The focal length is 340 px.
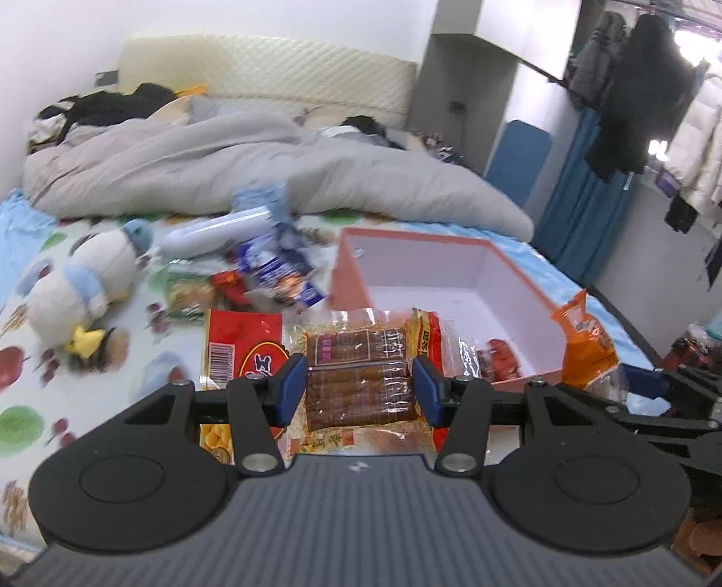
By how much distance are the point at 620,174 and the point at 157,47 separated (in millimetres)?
2833

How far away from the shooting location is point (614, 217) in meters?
1.759

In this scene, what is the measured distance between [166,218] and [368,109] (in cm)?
160.0

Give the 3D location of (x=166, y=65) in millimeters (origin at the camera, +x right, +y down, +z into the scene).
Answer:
(-1092, -1221, 1362)

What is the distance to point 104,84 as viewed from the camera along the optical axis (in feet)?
4.325

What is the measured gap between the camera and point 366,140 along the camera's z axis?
130.9 cm

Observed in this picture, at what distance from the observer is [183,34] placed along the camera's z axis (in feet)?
4.420

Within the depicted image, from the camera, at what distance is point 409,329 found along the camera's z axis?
173 millimetres

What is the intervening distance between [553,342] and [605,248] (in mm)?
2029

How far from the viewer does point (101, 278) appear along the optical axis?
377 millimetres

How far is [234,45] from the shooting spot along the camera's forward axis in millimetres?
1445

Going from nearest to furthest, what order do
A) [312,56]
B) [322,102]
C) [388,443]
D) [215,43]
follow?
[388,443] → [215,43] → [312,56] → [322,102]

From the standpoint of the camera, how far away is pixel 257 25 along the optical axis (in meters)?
1.463

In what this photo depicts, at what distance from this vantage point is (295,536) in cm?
4.1

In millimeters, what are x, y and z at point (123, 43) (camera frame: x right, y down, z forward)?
(-1389, -1405, 1208)

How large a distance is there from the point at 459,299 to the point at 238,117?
76.5 centimetres

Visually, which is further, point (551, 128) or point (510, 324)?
point (551, 128)

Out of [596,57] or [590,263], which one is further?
[590,263]

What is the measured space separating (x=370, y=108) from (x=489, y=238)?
4.560 feet

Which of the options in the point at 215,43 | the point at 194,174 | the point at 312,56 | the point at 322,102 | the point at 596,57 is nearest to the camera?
the point at 194,174

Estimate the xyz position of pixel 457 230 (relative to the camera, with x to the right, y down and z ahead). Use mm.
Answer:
(273, -148, 919)

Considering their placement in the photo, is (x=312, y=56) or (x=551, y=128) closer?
(x=312, y=56)

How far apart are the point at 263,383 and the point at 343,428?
0.051 meters
